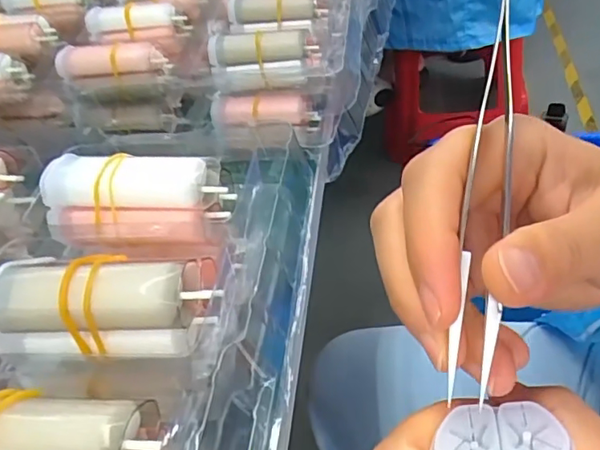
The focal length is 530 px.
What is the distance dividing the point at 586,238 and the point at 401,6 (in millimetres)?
1107

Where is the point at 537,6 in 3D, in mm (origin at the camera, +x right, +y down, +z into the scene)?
(565, -522, 1184)

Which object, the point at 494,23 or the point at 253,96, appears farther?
the point at 494,23

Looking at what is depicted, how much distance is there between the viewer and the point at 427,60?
60.18 inches

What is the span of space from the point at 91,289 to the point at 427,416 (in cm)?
11.3

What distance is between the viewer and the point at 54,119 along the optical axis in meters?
0.42

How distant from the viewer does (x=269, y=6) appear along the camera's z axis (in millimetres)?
392

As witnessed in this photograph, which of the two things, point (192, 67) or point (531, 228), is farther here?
point (192, 67)

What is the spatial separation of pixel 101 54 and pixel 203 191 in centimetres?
19.8

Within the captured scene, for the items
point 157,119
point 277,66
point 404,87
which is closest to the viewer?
point 277,66

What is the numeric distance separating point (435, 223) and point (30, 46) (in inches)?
15.37

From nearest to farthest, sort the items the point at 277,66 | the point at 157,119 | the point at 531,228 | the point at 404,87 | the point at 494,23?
the point at 531,228 < the point at 277,66 < the point at 157,119 < the point at 494,23 < the point at 404,87

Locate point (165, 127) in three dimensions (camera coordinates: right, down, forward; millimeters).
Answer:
(-92, -69, 393)

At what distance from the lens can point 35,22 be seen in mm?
425

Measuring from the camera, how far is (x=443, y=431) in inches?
5.86

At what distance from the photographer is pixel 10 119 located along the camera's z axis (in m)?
0.42

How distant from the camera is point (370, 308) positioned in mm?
1390

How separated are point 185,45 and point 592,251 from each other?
1.147 feet

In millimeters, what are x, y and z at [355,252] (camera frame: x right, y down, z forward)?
(145, 69, 1345)

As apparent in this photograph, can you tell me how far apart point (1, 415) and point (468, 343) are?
0.419ft

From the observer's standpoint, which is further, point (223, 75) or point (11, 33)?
point (11, 33)

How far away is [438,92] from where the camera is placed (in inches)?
55.46

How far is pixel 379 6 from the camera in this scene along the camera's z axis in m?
0.44
